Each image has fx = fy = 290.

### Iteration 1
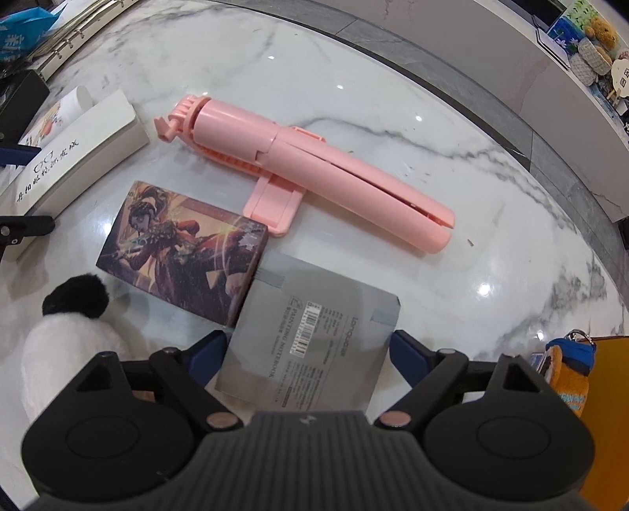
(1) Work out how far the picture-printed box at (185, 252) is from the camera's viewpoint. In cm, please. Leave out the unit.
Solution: 14.5
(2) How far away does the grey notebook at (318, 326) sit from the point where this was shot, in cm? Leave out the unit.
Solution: 13.2
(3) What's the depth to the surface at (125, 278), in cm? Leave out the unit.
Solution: 13.6
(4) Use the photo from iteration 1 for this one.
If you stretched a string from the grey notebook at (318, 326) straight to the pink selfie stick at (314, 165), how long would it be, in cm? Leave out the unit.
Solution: 8.1

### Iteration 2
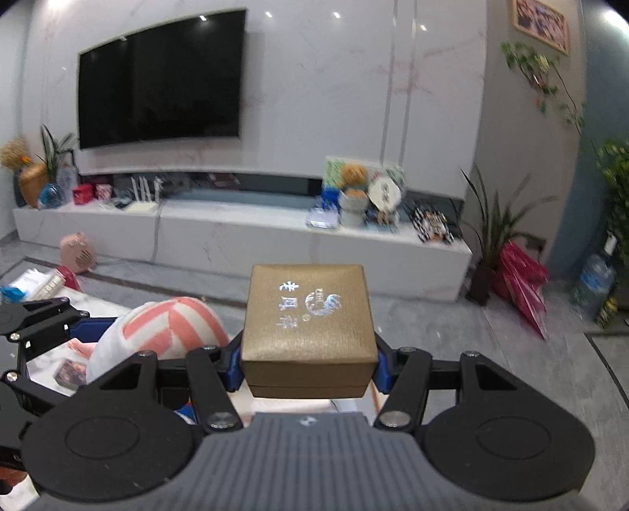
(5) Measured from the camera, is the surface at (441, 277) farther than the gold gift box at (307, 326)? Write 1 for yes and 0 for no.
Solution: 1
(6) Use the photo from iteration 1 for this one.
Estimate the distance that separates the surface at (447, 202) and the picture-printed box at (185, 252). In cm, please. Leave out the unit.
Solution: 17.9
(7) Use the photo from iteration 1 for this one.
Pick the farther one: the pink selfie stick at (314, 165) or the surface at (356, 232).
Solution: surface at (356, 232)
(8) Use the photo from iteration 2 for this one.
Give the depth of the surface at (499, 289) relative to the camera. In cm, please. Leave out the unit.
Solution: 143.8
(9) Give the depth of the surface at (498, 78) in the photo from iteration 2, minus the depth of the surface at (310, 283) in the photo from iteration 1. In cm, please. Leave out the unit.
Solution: 91.9
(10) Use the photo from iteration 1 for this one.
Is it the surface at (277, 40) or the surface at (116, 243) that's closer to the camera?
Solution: surface at (116, 243)
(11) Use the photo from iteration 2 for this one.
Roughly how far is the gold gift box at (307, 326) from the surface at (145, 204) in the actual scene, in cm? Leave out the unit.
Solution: 173.7
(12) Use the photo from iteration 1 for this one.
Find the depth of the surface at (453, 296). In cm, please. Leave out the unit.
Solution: 18.2
